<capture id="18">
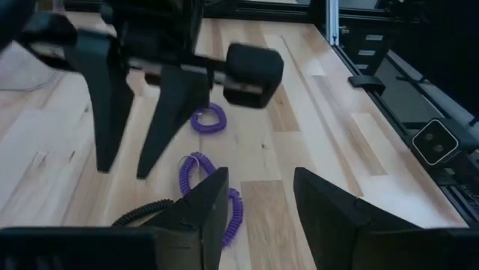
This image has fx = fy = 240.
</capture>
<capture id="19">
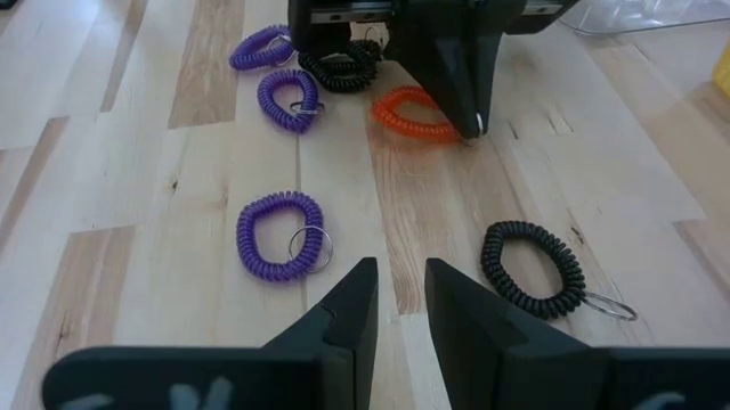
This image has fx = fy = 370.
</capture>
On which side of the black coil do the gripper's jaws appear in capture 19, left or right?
left
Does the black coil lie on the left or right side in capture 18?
left
